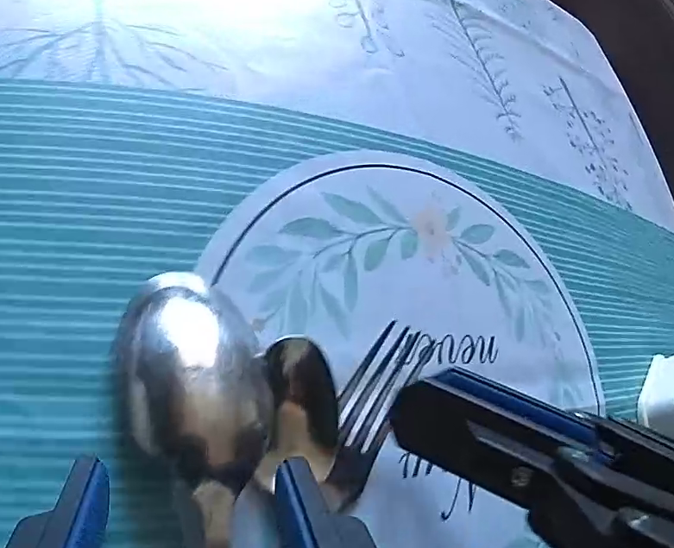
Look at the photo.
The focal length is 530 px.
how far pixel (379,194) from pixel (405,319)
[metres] ~0.048 metres
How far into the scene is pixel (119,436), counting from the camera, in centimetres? ~12.0 centimetres
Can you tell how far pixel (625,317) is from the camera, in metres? ~0.265 metres
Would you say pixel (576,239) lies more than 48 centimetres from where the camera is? No
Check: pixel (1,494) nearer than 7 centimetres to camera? No
